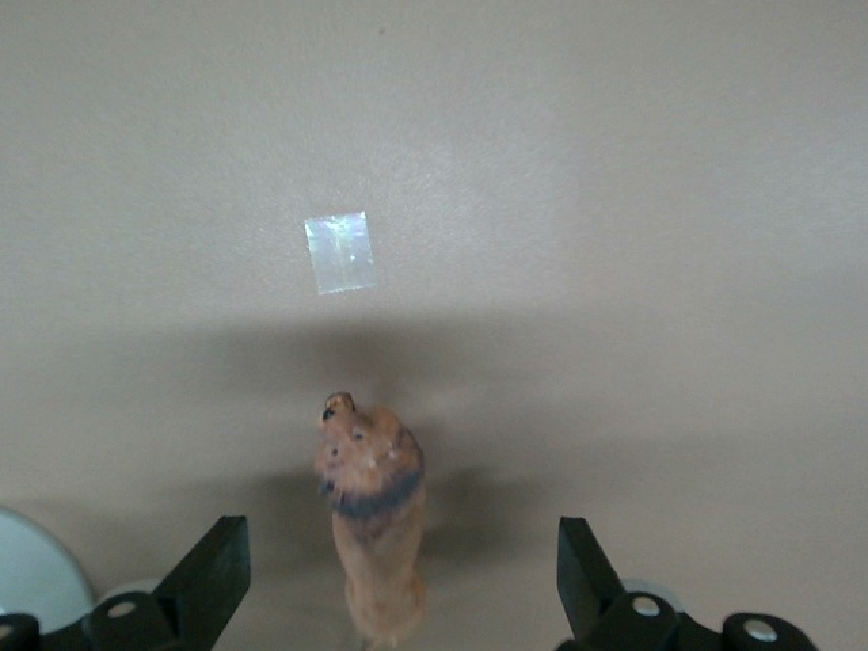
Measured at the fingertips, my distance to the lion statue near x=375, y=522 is 1.5 cm.
